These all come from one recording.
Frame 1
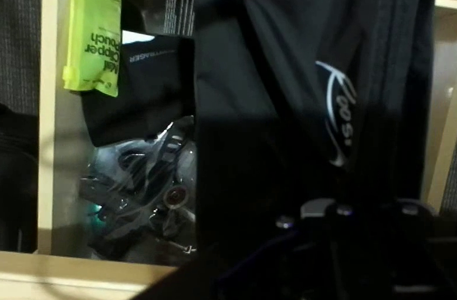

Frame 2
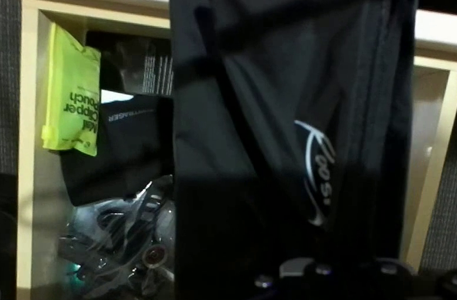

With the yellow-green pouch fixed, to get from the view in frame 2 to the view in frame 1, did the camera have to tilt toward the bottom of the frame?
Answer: Yes.
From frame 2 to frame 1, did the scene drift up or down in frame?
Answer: Up.
